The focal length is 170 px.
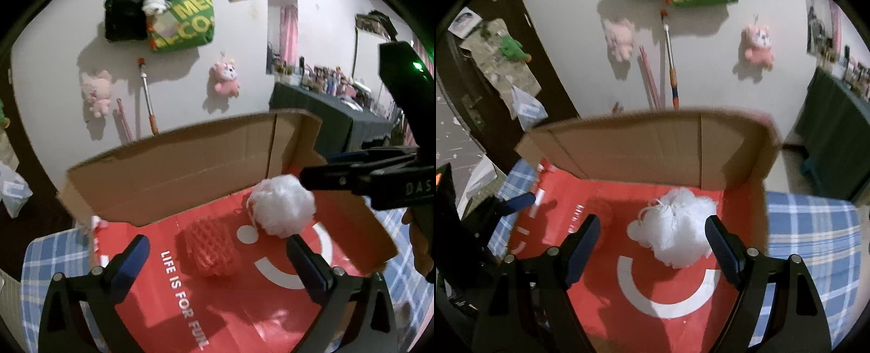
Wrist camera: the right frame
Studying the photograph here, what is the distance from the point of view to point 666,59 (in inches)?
32.35

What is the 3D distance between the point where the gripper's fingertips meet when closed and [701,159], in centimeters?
10.3

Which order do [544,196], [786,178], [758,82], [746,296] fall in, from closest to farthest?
1. [746,296]
2. [544,196]
3. [758,82]
4. [786,178]

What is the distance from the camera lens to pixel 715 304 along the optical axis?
0.481ft

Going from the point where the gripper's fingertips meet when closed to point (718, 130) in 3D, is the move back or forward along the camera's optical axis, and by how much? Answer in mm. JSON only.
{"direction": "forward", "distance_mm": 23}

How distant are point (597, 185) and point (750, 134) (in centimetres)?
26.0

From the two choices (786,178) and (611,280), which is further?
(786,178)

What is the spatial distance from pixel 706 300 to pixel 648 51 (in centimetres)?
109.0

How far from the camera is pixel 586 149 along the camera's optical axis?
0.23m

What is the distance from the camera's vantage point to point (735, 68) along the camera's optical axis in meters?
0.73

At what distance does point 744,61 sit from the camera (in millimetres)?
669

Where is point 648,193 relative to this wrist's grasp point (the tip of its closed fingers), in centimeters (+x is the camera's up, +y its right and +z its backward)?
(0.3, -0.6, -13.4)

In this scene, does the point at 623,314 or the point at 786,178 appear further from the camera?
the point at 786,178

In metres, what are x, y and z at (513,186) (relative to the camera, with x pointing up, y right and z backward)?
(-0.042, -0.425, -0.383)

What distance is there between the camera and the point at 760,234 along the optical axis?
0.13 m

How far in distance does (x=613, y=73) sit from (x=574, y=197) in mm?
1008

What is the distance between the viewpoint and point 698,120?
0.15 meters

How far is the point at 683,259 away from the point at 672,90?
84.0cm

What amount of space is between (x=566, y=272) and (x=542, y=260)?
0.01 metres

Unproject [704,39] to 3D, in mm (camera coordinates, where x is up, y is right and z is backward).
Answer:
(708, 279, -651)

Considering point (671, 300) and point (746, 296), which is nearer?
point (746, 296)

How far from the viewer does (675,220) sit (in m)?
0.16

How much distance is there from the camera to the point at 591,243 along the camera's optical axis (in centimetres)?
9.3

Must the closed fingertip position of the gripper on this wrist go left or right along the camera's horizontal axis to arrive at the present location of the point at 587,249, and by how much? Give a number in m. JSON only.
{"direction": "left", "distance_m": 0.039}

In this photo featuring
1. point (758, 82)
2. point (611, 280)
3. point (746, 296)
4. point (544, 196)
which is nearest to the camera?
point (746, 296)

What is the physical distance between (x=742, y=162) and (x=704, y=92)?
0.93 meters

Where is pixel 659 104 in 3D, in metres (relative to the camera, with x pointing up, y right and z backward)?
(0.490, 0.059, -1.117)
